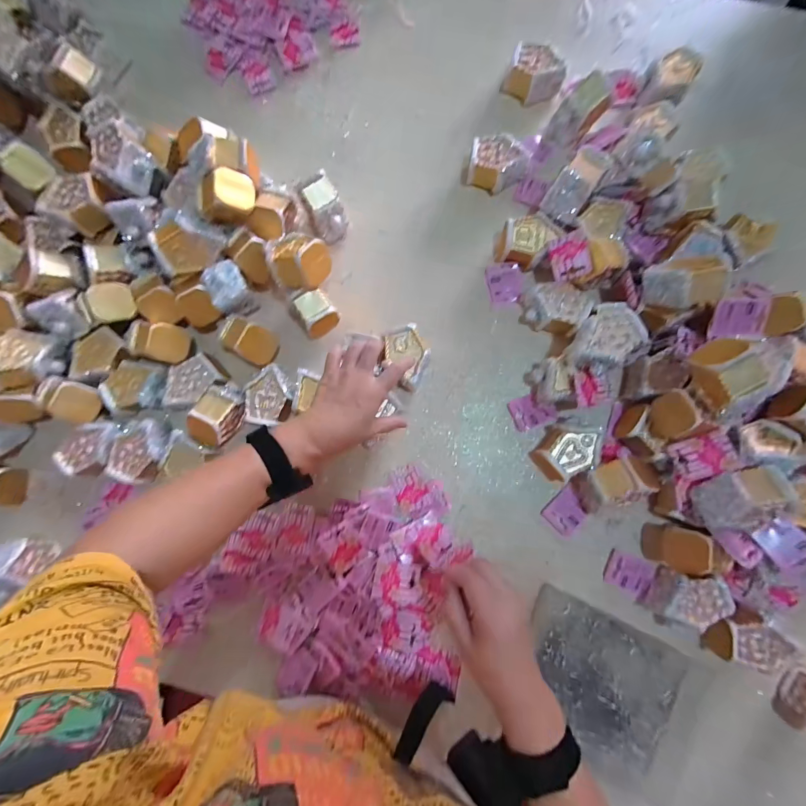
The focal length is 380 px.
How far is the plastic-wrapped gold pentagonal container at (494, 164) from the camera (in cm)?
55.5
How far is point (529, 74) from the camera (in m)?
0.551
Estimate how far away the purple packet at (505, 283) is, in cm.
55.2
